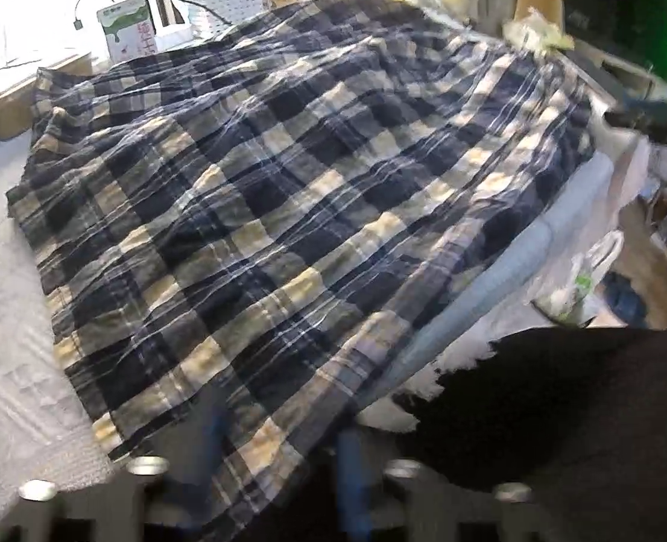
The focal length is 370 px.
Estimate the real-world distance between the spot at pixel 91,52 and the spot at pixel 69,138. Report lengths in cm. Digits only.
21.2
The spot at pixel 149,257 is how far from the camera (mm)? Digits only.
167
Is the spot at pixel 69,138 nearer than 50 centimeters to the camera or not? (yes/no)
yes
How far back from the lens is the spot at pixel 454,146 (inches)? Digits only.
9.0
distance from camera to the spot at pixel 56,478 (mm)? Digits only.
101
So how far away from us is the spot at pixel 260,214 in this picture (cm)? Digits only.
18.9
